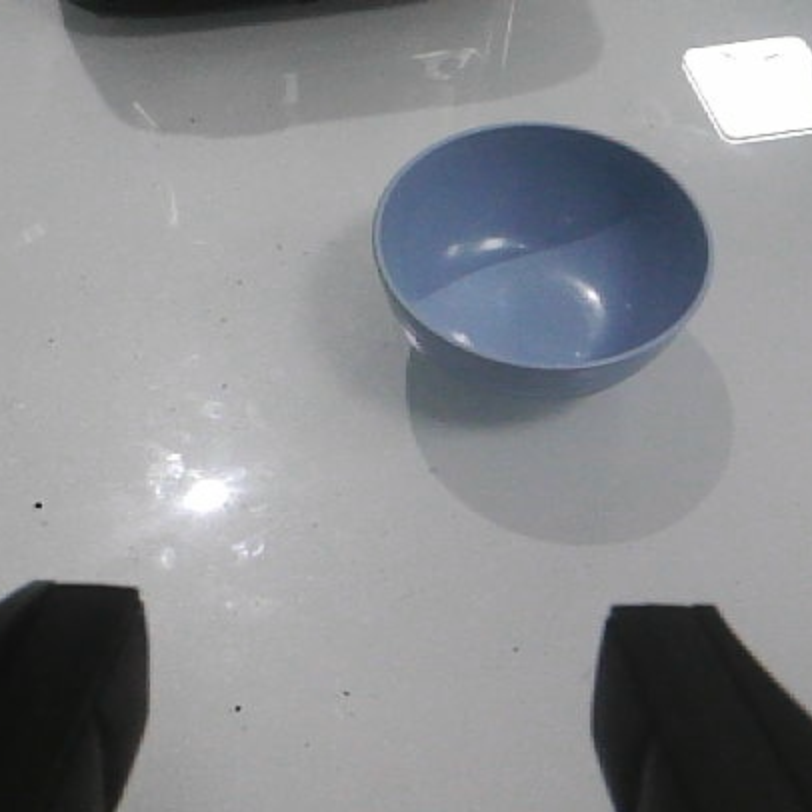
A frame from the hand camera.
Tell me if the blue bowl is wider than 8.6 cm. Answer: yes
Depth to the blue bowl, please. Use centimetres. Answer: 45.3
